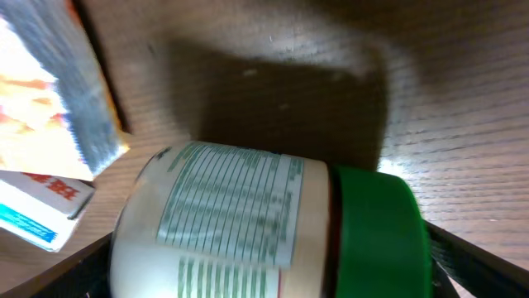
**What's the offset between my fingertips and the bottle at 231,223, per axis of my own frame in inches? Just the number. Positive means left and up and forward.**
(0.3, 0.9, -0.6)

